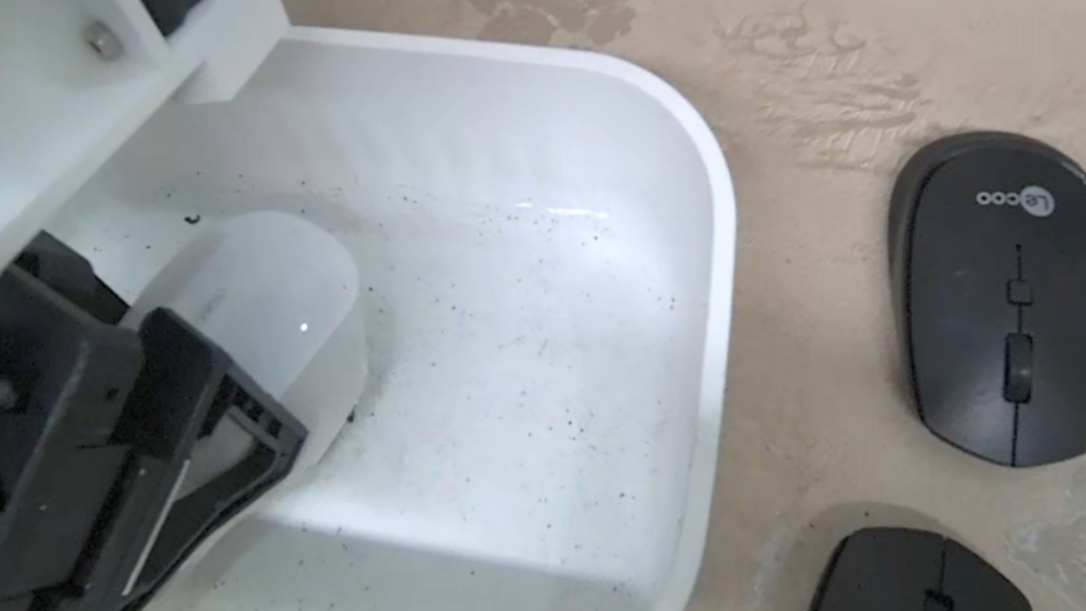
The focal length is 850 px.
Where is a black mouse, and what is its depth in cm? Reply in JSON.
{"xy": [998, 231], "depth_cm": 24.6}
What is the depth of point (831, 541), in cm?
24.5
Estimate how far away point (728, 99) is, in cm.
31.4
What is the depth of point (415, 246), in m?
0.301
